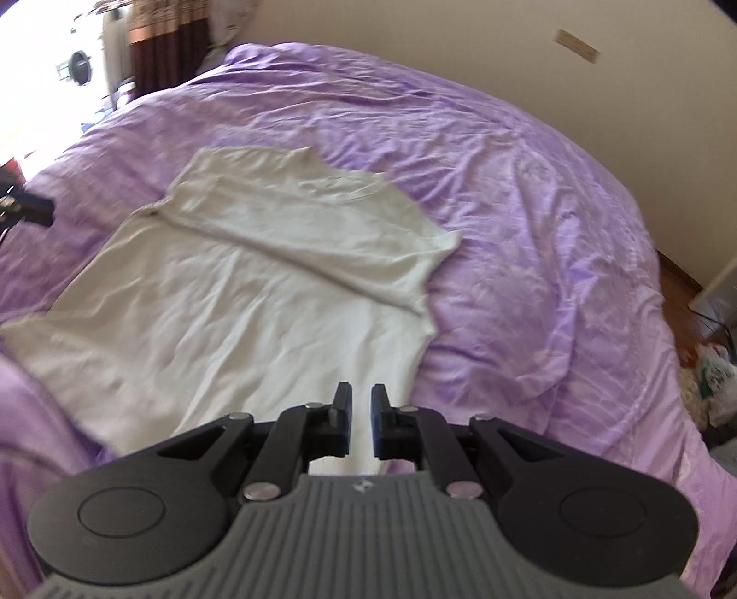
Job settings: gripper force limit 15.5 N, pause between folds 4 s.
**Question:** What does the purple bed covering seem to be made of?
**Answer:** Shiny, satin-like fabric.

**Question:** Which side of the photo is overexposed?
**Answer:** The upper left.

**Question:** Can you estimate how far the spot at <422, 286> is from the bedspread at <530, 231>? Use a full sentence.
**Answer:** The distance of the bedspread at <530, 231> from the spot at <422, 286> is about 31 cm.

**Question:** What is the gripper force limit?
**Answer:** 15.5 N

**Question:** distance camera the spot at <562, 102>
Use a full sentence.
**Answer:** The depth at the spot at <562, 102> is 141 cm.

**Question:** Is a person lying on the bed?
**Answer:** No, nobody is lying on the bed.

**Question:** the depth at the bedspread at <530, 231>? Use a full sentence.
**Answer:** Measured from the camera, the bedspread at <530, 231> is 60 cm away.

